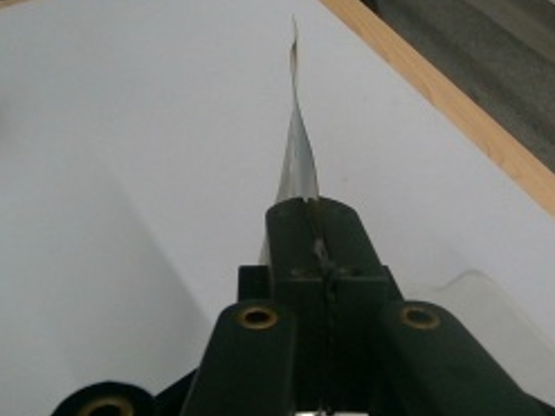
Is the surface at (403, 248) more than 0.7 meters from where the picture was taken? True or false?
false
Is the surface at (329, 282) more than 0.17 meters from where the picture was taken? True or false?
false
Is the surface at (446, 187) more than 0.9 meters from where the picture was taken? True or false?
false
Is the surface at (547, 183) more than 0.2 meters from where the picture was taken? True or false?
true
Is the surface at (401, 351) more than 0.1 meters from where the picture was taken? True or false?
false
